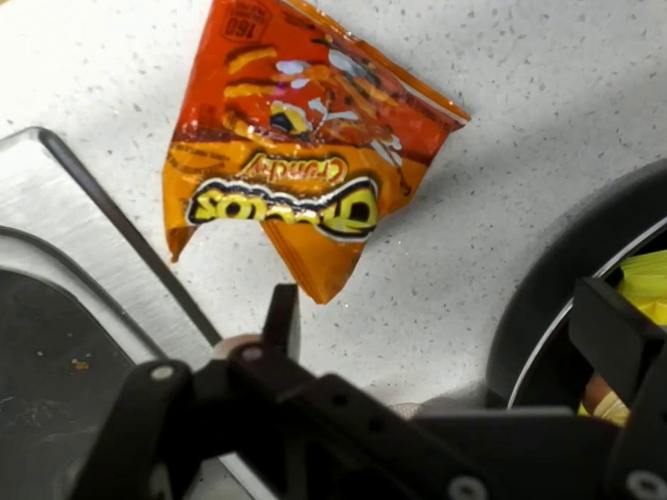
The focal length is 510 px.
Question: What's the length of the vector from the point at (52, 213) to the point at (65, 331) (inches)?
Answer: 8.4 in

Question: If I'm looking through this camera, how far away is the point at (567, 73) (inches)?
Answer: 9.5 in

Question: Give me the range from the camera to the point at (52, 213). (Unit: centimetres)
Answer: 23.5 cm

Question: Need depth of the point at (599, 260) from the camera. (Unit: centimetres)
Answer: 22.8 cm

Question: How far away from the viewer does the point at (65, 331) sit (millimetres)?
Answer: 411 mm

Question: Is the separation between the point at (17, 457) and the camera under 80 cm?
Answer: Yes

